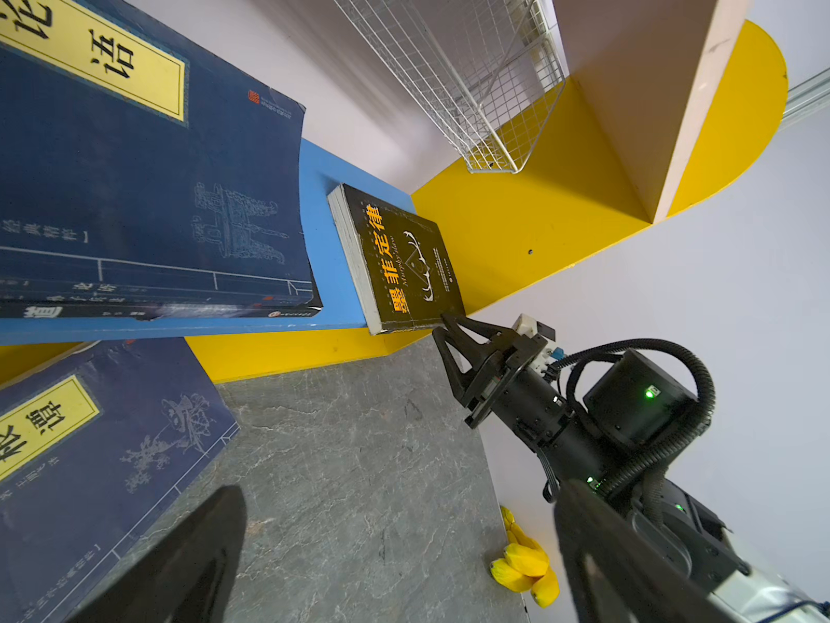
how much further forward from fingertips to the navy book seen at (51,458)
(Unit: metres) around 0.099 m
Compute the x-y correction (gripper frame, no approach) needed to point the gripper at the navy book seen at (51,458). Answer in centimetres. 21.5 cm left / 9.1 cm down
